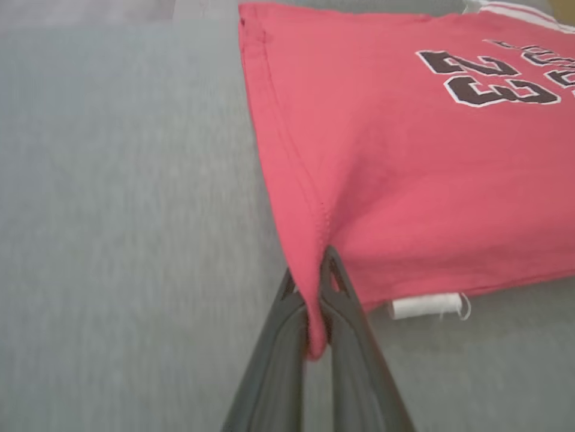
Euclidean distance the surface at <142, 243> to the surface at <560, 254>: 8 inches
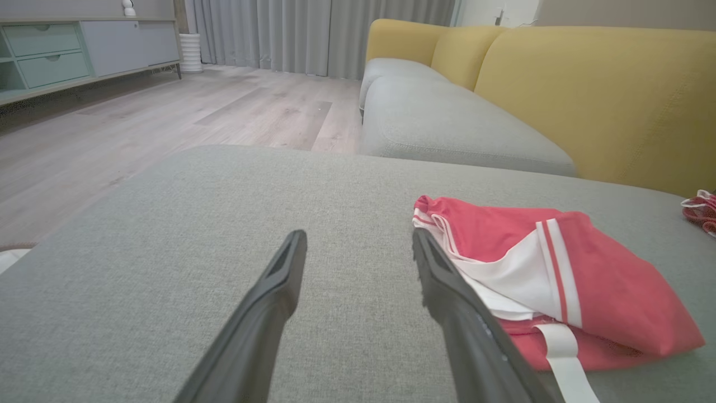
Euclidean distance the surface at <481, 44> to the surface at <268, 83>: 81 inches
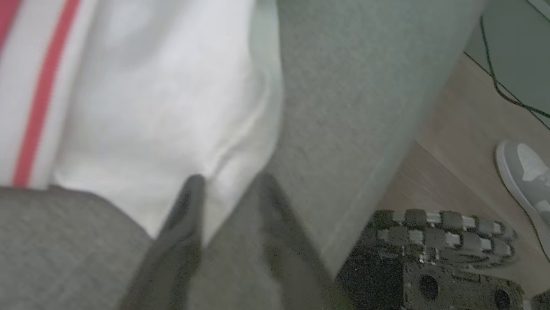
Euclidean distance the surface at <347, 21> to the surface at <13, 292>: 8 inches
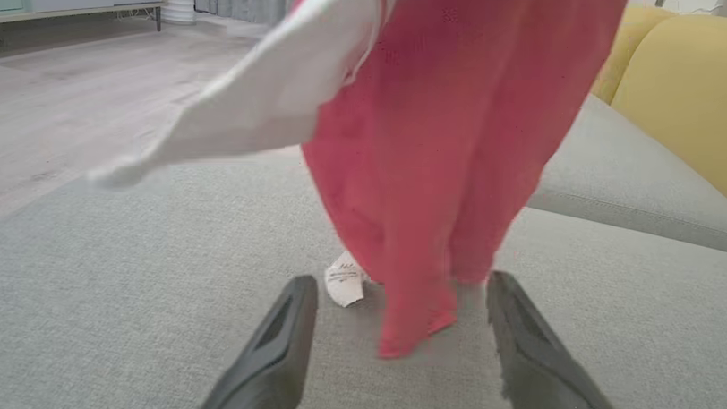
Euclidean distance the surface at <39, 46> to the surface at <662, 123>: 102 inches
